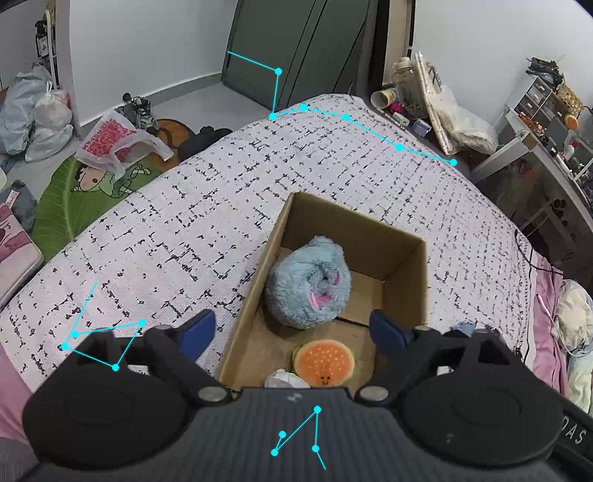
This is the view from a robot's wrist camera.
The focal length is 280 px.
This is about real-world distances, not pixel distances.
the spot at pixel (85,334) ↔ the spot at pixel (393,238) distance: 33.4 centimeters
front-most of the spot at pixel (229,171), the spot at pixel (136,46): the spot at pixel (229,171)
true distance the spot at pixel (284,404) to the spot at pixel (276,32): 148.5 centimeters
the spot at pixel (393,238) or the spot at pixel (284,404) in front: the spot at pixel (284,404)
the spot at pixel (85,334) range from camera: 20.7 centimeters
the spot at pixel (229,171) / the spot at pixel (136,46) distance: 103.9 centimeters
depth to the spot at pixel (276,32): 105.6 centimeters
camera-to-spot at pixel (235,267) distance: 30.8 centimeters
